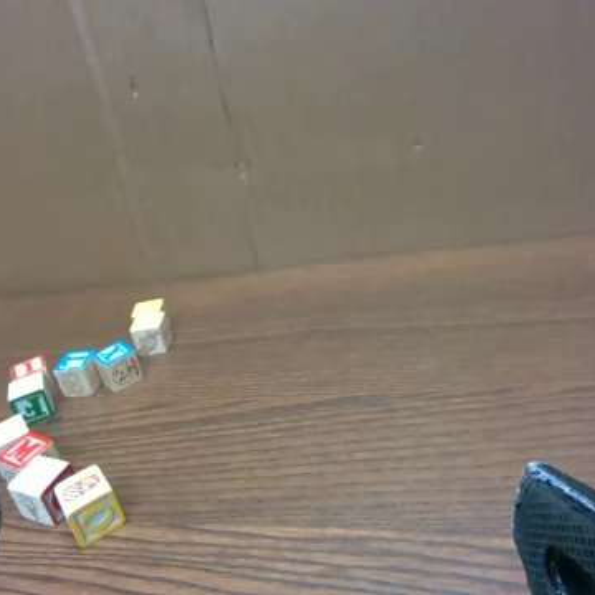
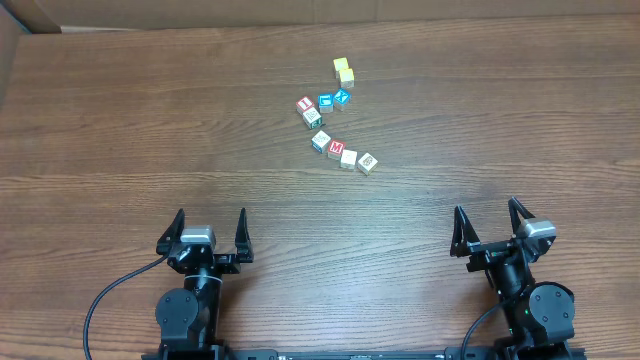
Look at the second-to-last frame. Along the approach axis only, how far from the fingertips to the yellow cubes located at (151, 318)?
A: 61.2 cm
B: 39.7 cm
B
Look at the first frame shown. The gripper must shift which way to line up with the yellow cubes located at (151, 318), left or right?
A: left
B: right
A
